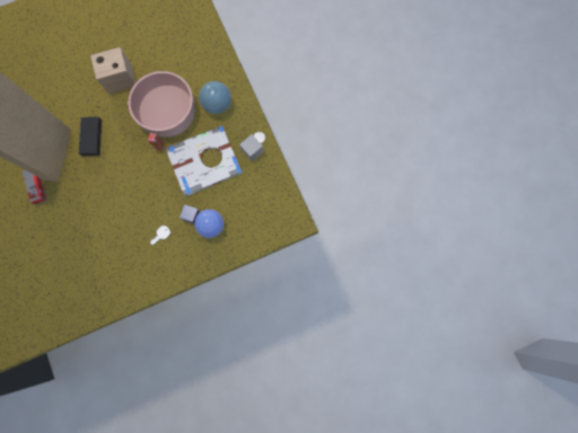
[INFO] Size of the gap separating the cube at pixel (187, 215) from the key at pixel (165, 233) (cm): 3.4 cm
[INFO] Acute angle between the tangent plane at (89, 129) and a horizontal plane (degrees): 0 deg
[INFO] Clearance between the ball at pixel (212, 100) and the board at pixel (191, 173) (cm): 2.6 cm
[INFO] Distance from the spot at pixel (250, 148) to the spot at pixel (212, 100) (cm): 12.3 cm
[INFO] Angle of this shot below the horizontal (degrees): 78 deg
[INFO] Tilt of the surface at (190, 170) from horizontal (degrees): 1 deg
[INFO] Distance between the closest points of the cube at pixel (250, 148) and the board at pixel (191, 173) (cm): 1.8 cm
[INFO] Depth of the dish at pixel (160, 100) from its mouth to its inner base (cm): 4.5 cm
